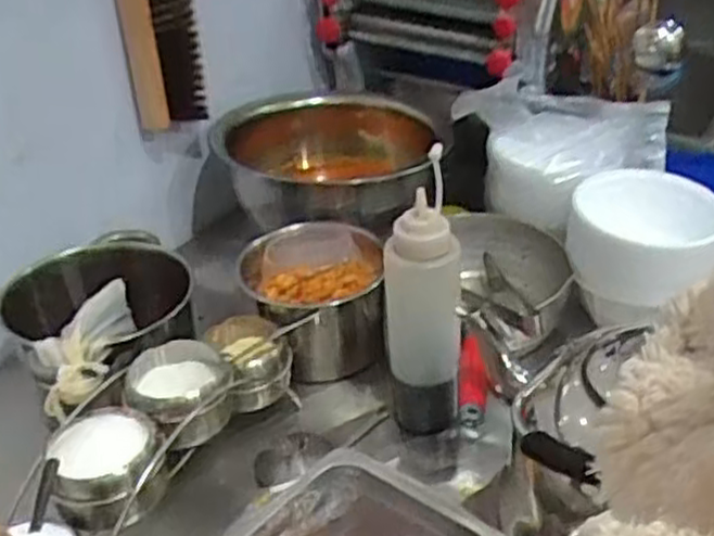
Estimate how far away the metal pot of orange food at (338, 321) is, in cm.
87.9
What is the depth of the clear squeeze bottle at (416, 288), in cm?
74.6
